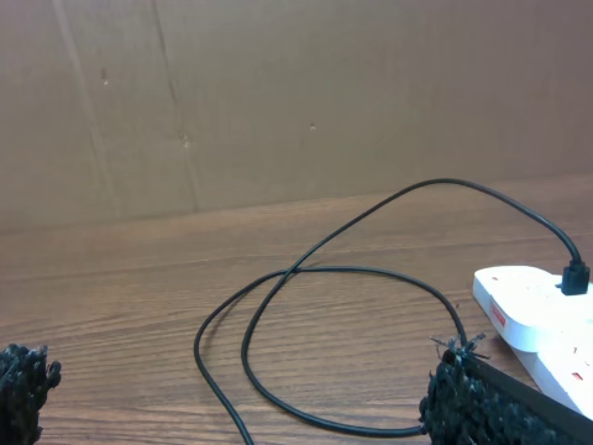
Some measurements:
distance from fingertips to the white adapter at (556, 326) (cm): 26.7
